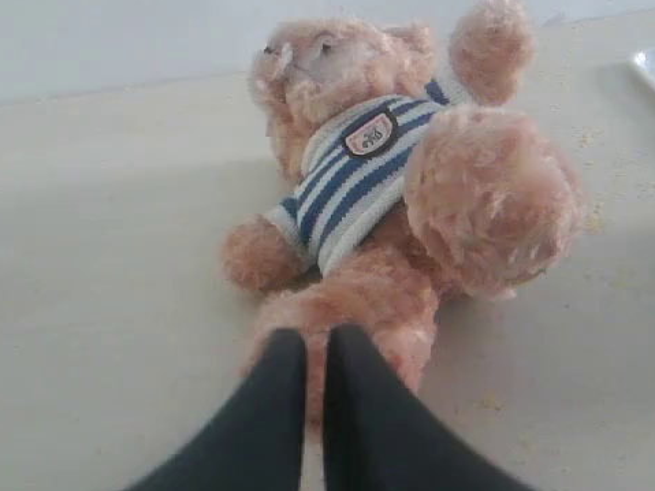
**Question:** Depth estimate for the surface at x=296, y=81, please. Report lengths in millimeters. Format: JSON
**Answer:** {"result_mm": 404}

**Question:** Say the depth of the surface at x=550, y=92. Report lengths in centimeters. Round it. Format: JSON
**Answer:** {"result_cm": 58}

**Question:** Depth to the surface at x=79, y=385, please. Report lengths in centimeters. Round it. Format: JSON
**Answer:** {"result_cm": 35}

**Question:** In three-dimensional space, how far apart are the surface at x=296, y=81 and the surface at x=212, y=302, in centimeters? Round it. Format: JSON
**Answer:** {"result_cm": 14}

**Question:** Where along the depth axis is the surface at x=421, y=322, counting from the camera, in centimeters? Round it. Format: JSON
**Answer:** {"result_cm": 30}

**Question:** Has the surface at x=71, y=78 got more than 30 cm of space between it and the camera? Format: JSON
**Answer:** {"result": true}

